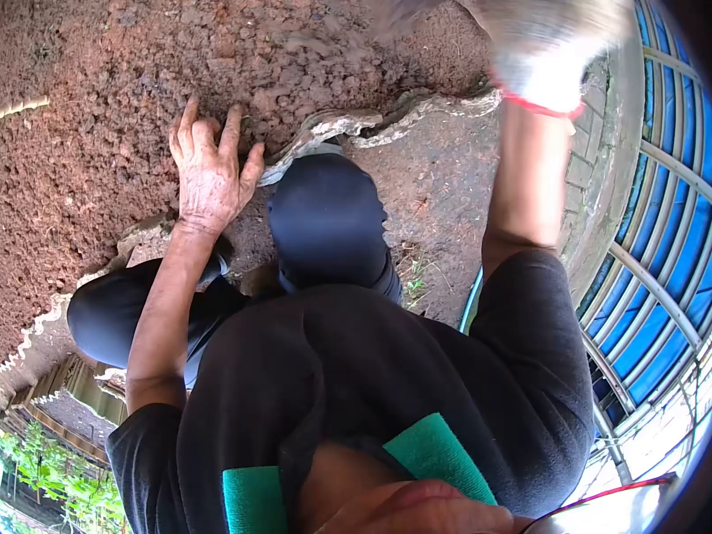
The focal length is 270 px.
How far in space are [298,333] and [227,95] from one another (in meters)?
0.30

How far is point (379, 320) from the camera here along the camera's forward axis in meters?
0.22

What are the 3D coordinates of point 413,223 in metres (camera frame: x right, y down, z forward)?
(0.174, -0.129, 0.796)

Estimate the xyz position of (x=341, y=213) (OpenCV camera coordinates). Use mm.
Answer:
(-12, -45, 231)

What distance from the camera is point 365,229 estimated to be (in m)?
0.26

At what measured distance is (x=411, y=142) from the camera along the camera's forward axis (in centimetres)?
64.7

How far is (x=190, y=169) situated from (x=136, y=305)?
19.5 cm

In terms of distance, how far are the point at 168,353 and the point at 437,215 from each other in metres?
0.77

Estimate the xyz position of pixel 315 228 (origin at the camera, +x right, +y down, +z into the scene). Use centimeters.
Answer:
(-3.5, -3.3, 23.0)

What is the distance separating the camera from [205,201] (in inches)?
10.18

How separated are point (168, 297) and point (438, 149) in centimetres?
71.0

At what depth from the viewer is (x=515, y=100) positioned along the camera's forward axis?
0.12 m

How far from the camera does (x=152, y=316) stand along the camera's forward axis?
0.769ft

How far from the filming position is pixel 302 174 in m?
0.22

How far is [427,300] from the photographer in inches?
39.35

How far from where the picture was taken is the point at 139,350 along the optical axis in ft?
0.71
